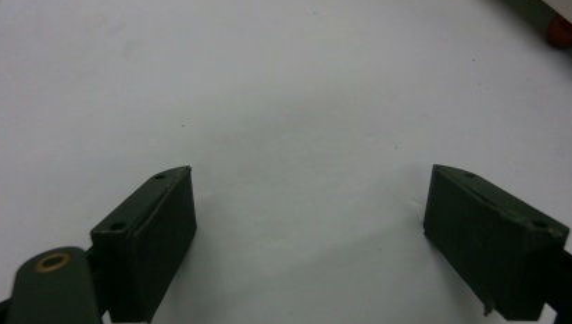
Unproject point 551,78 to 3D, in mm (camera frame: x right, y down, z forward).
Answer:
(120, -38, 134)

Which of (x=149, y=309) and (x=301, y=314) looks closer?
(x=149, y=309)

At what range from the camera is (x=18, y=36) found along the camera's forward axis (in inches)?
5.88

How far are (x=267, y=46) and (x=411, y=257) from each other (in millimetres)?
110

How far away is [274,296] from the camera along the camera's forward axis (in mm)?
91

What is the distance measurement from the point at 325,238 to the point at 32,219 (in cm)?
10.0

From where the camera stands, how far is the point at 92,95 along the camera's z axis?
0.428ft

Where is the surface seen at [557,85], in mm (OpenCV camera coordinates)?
(120, -34, 132)

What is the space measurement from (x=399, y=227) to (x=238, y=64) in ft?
0.319

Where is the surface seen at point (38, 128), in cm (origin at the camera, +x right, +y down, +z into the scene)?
(-10.1, -1.4, 12.2)

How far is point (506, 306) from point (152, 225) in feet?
0.254

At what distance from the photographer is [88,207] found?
105mm

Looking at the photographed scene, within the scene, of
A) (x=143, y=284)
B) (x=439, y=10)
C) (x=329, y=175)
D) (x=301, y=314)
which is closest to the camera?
(x=143, y=284)

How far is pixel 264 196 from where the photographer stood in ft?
0.348

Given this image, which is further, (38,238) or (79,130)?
(79,130)

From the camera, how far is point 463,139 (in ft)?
0.387

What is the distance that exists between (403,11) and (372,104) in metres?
0.068

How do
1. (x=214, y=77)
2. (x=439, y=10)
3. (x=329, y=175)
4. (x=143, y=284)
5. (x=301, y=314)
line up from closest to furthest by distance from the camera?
1. (x=143, y=284)
2. (x=301, y=314)
3. (x=329, y=175)
4. (x=214, y=77)
5. (x=439, y=10)

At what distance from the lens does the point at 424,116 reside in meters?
0.124

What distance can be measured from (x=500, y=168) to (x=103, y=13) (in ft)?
0.657

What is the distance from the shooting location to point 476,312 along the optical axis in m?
0.088

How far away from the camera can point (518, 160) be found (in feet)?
0.372

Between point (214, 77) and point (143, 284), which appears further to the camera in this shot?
point (214, 77)
